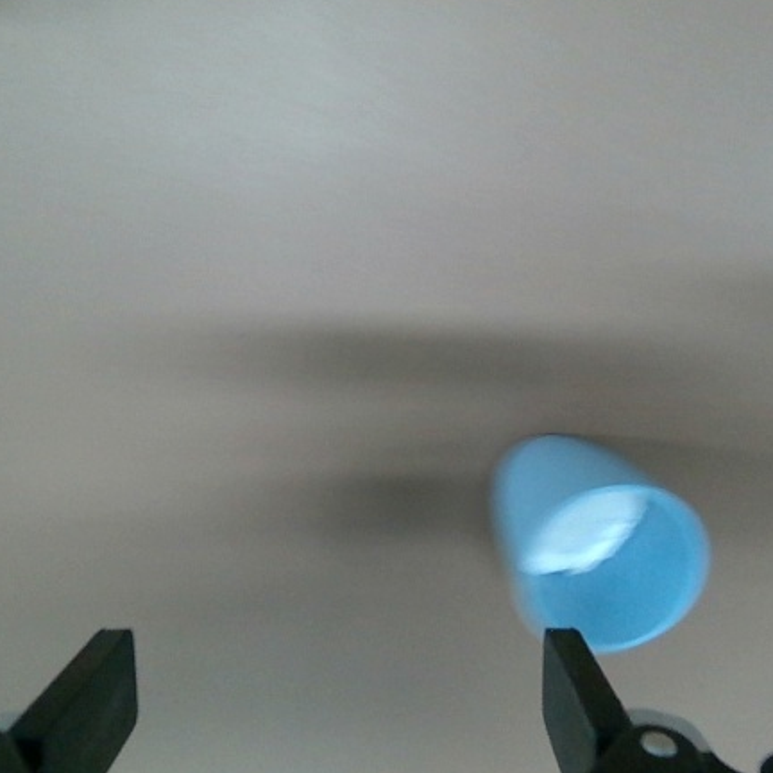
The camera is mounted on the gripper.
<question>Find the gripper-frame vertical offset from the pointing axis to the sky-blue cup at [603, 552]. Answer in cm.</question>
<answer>4.0 centimeters down.</answer>
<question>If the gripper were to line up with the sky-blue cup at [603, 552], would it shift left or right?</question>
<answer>Right.</answer>
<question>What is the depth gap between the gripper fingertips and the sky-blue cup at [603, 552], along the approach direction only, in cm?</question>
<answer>Around 18.2 centimeters.</answer>
